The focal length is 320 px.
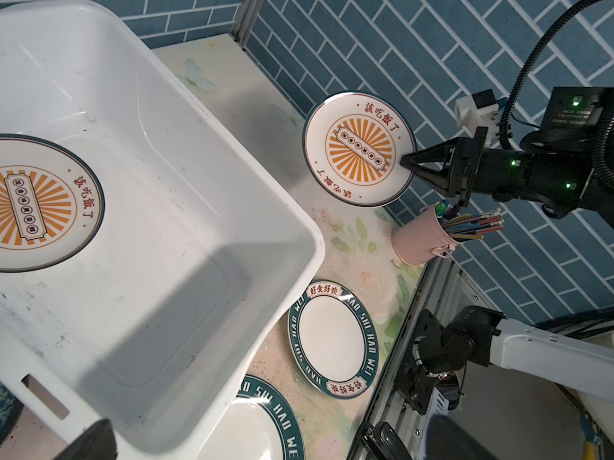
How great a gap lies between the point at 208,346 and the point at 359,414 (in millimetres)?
264

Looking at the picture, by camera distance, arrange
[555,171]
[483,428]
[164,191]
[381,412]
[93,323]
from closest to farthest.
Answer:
1. [93,323]
2. [555,171]
3. [164,191]
4. [381,412]
5. [483,428]

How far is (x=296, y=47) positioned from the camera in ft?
2.605

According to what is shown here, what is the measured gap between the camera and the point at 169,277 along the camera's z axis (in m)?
0.416

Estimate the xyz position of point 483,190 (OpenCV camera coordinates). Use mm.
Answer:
(224, -46, 448)

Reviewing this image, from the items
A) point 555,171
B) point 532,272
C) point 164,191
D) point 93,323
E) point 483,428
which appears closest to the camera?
point 93,323

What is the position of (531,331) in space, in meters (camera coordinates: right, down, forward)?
(0.314, 0.137, 0.488)

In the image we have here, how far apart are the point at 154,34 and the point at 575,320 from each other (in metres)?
1.064

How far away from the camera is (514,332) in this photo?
1.595 ft

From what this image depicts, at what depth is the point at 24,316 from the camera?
0.993ft

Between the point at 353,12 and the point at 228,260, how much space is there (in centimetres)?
56.5

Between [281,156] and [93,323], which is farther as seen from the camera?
[281,156]

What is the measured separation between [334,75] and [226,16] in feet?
0.943

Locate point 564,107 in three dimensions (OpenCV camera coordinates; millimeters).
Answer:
(273, -122, 388)

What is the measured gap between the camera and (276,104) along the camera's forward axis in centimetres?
75.0

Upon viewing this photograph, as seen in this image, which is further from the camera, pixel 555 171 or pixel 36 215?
pixel 555 171

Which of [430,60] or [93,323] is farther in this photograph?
[430,60]

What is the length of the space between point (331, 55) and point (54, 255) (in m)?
0.681

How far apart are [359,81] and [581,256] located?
22.68 inches

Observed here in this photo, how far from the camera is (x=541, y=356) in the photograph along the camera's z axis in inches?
18.18

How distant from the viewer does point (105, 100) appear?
0.436 metres

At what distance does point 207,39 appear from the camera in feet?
2.344

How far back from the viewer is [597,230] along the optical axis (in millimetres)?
690
